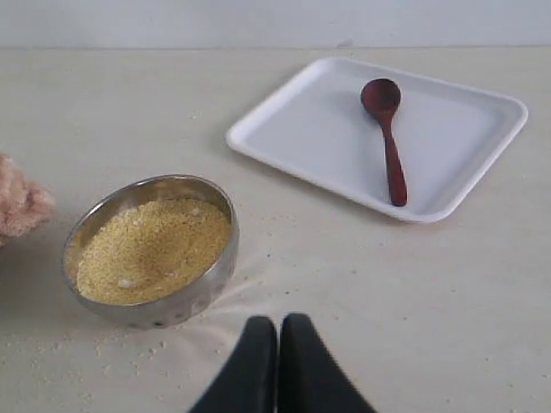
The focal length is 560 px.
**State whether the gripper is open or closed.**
The gripper looks closed or nearly closed.

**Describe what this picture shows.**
A metal bowl of yellowish grains sits on a pale surface near a white tray holding a dark reddish-brown spoon, with a pink fluffy-looking item at the left edge and dark gripper fingers at the bottom.

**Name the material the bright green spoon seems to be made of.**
The spoon is dark reddish-brown, and looks wooden.

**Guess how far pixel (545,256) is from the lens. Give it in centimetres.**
About 43.3 cm.

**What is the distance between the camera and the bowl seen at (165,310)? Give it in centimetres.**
About 39.7 cm.

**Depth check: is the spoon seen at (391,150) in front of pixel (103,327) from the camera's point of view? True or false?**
False.

